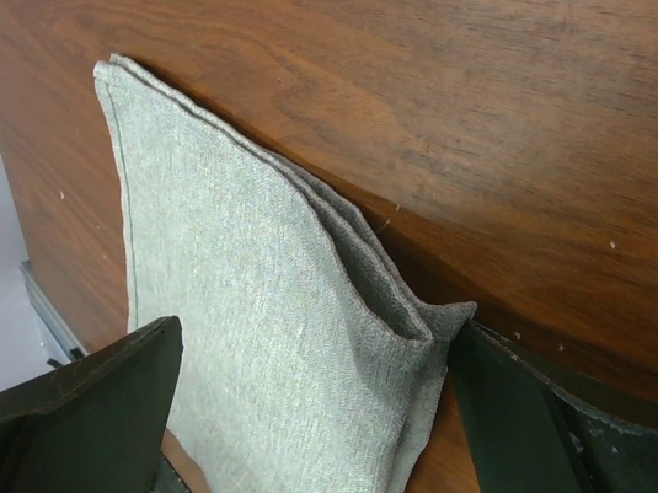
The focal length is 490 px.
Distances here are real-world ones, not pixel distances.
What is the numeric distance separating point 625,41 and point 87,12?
0.932 feet

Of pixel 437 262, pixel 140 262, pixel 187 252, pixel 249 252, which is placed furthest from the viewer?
pixel 140 262

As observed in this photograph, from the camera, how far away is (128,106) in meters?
0.263

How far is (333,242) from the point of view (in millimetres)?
171

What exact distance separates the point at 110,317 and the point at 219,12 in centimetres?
34.0

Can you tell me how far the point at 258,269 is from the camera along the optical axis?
0.220 metres

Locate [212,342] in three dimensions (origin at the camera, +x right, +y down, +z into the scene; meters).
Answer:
(-0.069, 0.056, 0.280)

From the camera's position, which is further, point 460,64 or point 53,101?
point 53,101

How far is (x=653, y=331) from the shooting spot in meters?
0.112

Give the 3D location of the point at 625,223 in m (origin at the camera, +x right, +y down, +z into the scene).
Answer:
(0.067, -0.005, 0.110)

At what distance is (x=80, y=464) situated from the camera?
0.083 meters

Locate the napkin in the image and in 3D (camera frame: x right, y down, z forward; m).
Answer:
[260, 336], at (-0.034, 0.044, 0.236)

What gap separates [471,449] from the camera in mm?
126

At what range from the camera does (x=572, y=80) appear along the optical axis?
109 mm

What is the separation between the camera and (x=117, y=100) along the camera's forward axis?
269 millimetres

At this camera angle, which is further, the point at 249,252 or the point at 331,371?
the point at 249,252

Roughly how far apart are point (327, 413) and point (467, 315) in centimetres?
9.0

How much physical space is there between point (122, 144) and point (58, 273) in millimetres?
340
